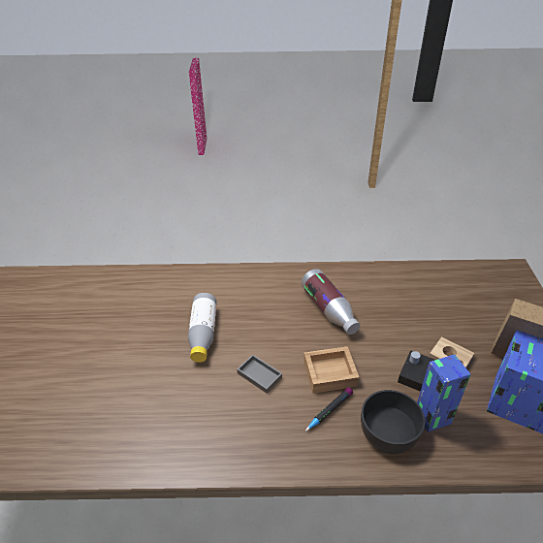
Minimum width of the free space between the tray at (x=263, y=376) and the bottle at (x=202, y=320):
0.060 meters
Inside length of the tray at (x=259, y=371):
0.065 meters
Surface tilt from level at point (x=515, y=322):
70°
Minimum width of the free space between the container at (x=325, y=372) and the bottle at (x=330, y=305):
0.037 meters
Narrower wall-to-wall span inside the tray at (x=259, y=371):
0.039 meters
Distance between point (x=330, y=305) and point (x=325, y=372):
0.140 meters
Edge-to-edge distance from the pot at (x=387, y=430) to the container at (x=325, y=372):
0.048 meters
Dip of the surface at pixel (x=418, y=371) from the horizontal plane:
0°
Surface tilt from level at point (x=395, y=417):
0°
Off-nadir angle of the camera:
49°
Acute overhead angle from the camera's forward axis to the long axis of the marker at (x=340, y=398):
47°
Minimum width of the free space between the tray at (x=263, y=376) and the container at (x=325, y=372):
0.046 meters
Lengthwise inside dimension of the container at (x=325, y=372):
0.065 meters
